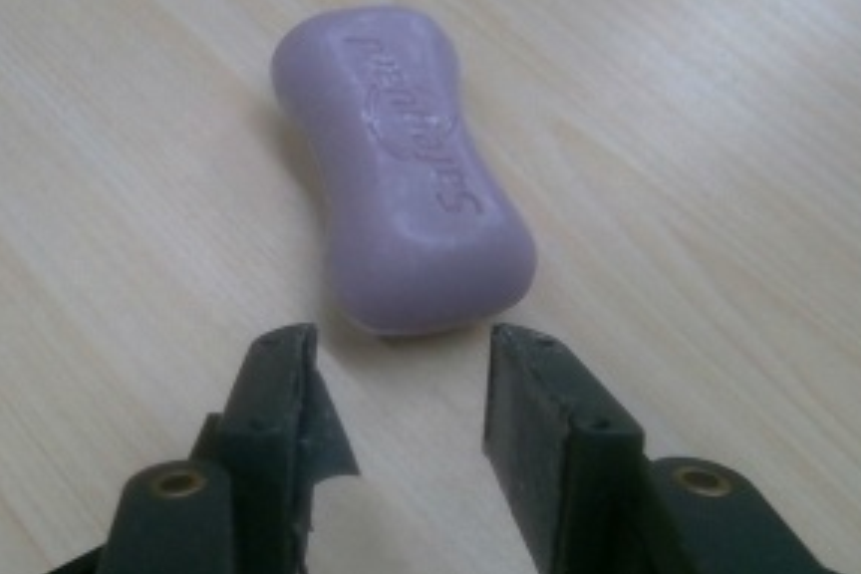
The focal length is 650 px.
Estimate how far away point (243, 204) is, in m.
0.181
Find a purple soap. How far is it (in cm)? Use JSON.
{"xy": [434, 258], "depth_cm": 14.7}
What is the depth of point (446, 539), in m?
0.156
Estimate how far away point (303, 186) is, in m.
0.185
